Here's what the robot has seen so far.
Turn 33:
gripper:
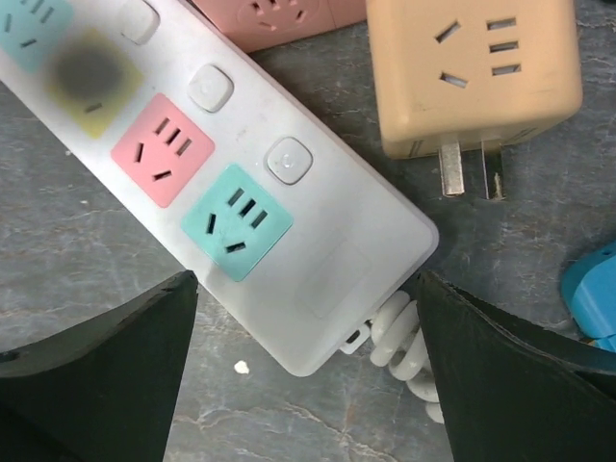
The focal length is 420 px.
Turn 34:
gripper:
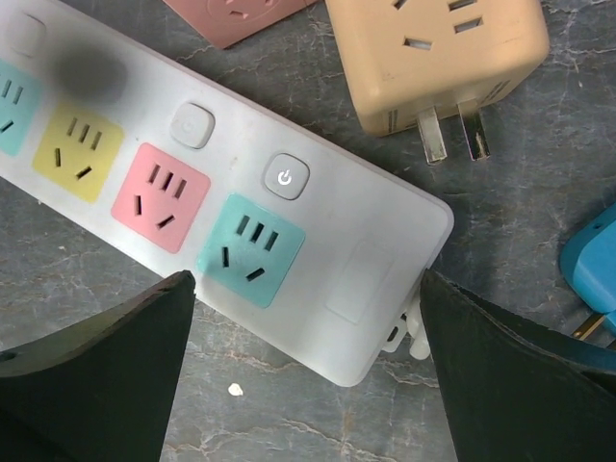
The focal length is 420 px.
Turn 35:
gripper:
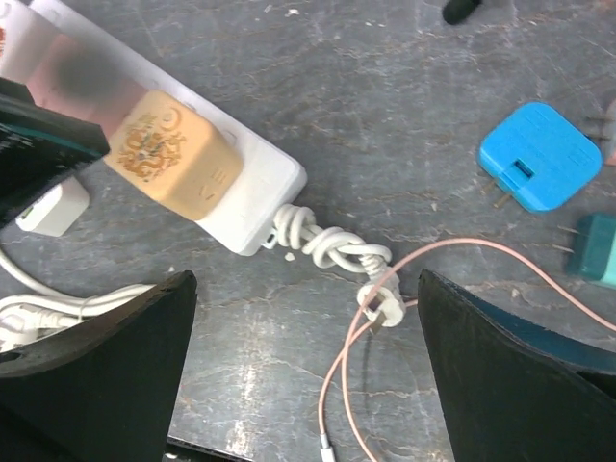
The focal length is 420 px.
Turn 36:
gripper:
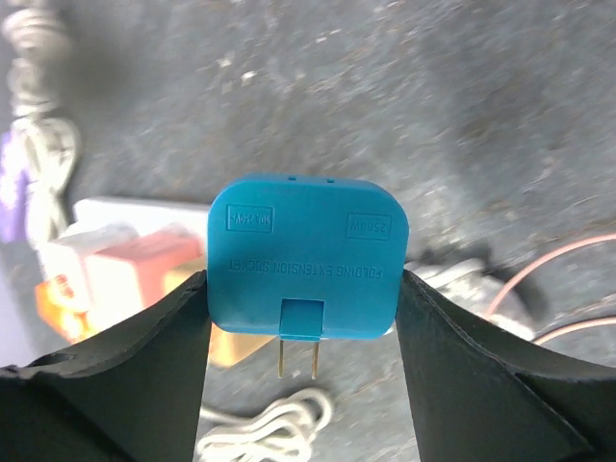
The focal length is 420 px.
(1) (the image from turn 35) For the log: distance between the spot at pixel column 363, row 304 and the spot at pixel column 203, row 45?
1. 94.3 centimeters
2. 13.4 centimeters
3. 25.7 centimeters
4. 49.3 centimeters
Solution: 3
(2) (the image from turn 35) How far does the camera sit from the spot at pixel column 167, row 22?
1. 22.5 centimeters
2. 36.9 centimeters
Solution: 2
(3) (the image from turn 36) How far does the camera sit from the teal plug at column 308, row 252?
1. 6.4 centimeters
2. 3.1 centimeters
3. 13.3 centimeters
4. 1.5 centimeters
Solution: 3
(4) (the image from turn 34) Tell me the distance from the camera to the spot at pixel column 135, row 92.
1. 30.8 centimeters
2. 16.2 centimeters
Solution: 2
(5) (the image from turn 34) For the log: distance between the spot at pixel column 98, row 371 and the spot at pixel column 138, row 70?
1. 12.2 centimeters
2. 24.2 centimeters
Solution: 1
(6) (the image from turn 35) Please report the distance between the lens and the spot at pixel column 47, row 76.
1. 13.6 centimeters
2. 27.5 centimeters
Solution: 2
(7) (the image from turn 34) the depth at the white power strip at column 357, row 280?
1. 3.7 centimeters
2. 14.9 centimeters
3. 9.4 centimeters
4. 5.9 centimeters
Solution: 2
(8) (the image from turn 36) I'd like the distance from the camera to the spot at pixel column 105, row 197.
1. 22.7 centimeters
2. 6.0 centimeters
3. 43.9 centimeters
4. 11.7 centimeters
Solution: 3
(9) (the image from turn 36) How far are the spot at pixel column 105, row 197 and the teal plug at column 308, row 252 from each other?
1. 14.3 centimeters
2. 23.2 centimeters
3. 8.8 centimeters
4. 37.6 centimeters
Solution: 4
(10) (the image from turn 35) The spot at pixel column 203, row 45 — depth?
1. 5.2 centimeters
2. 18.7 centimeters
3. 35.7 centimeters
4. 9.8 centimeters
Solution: 3
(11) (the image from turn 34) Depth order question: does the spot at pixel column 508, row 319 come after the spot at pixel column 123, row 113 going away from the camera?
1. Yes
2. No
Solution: 2
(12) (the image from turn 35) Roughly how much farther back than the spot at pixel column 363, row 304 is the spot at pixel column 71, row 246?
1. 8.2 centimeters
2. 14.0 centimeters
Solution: 1
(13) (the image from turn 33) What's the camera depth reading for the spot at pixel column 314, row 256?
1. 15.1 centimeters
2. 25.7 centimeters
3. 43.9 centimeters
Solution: 1
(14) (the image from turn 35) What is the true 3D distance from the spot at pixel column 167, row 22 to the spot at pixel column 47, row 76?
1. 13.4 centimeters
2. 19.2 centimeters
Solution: 1
